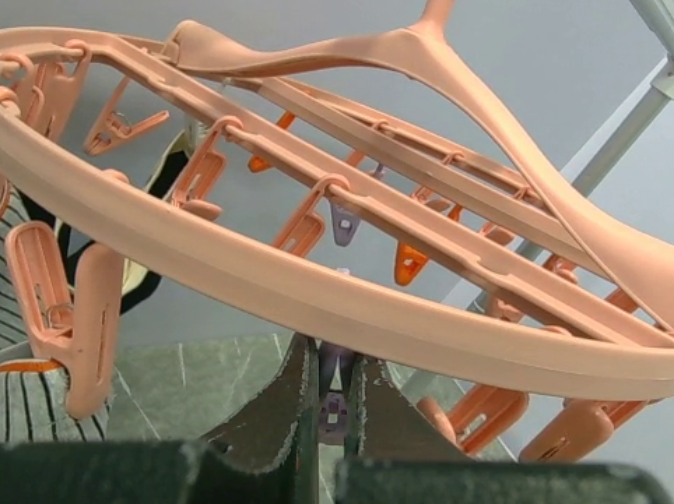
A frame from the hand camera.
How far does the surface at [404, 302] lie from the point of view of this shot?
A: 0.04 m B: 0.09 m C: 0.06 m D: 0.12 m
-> D
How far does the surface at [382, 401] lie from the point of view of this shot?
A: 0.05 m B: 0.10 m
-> B
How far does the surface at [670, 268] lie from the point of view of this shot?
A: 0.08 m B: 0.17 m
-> B
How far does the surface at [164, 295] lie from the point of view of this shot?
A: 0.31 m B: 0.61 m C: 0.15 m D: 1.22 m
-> B
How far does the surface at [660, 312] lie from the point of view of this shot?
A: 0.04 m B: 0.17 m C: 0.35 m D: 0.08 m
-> B
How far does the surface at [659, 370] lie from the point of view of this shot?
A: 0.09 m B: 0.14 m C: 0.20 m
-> B
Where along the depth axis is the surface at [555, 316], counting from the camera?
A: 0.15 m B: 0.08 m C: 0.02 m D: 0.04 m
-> A
